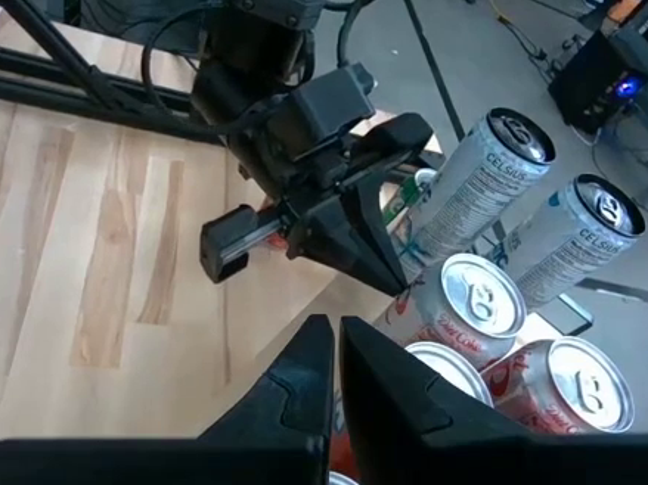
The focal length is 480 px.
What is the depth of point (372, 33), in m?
2.854
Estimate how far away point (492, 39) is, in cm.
348.7
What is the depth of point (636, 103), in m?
3.098
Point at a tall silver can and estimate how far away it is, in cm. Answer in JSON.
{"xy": [501, 159], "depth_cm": 30.5}
